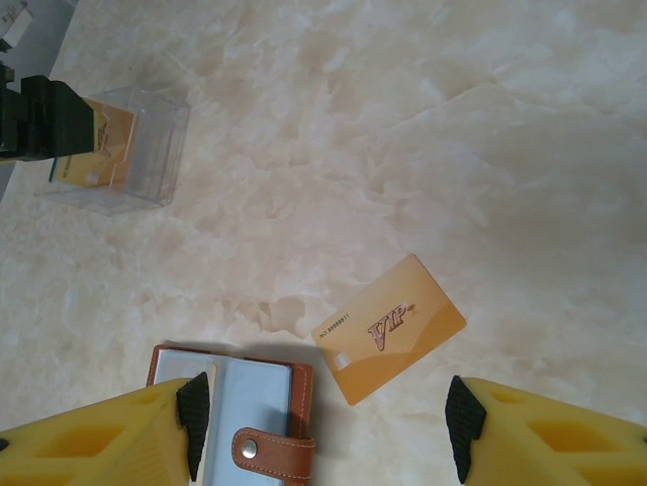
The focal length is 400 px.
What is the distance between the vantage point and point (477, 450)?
0.076 m

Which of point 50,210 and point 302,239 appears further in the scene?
point 50,210

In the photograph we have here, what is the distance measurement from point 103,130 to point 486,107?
31.9 cm

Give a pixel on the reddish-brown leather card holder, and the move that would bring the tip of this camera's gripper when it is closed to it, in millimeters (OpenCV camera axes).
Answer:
(253, 405), offset (-45, 64, 156)

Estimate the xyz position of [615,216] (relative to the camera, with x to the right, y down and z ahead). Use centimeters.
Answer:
(14.8, -1.6, 20.0)

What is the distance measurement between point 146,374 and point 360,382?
0.193 meters

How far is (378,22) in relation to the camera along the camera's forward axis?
307mm

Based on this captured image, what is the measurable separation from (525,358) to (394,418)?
7.8 centimetres

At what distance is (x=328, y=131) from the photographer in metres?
0.303

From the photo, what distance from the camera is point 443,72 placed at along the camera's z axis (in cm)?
26.8

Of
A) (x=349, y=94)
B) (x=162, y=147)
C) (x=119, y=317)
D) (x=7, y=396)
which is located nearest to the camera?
(x=349, y=94)

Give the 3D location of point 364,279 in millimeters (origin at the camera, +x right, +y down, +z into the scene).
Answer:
(26, 21, 257)

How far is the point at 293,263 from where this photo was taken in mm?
287

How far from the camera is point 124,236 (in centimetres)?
39.2

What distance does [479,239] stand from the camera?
22.9 centimetres

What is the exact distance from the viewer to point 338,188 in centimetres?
28.5

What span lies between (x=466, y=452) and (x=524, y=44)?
0.254 metres

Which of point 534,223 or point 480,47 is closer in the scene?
point 534,223
